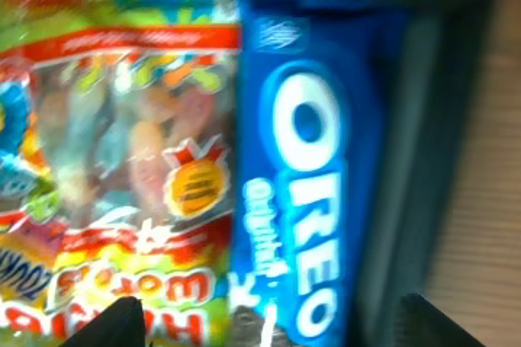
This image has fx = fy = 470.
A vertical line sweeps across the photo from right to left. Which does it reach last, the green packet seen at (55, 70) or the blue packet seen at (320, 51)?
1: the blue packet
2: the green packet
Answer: 2
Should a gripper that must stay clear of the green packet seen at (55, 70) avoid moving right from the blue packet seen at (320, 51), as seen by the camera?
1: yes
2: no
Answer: 2
